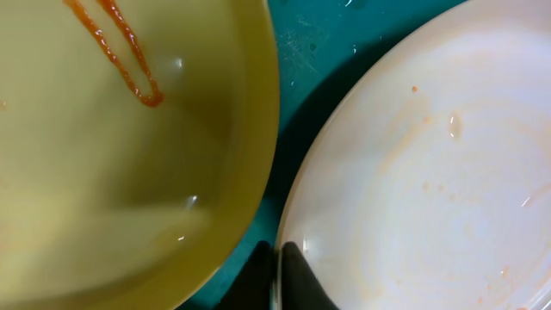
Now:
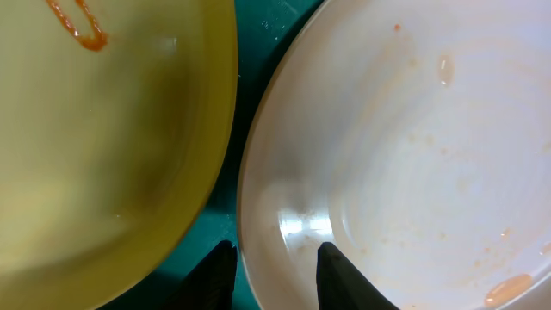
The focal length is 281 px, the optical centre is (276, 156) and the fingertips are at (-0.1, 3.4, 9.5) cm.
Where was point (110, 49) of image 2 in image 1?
[165, 105]
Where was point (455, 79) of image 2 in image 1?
[463, 134]
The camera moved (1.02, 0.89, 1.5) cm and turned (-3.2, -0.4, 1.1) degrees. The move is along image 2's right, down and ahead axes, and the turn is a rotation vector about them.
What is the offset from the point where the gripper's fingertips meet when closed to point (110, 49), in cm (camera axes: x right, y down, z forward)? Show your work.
In image 1: (165, 105)
Lens distortion: small
With the camera's turn undone = (165, 105) rotated by (3.2, 0.4, -1.1) degrees = (165, 91)
Shift in x = 165 - 110 = 55 px
Pixels from centre = 165 - 276 = -111 px
Depth = (focal length * move right - pixels from centre * move ahead) / shift = (281 * 1.02 - (-111) * 1.5) / 55 = (286.62 - (-166.5)) / 55 = 453.12 / 55 = 8.2 cm
Right of the camera = (x - centre x) * depth / focal length = (110 - 276) * 8.2 / 281 = -4.8 cm
Down from the camera = (y - centre y) * depth / focal length = (49 - 156) * 8.2 / 281 = -3.1 cm
From the fingertips = (right, down, depth) - fingertips = (-4.8, -3.1, 8.2) - (-0.1, 3.4, 9.5) = (-4.7, -6.5, -1.3) cm
Between the fingers? no
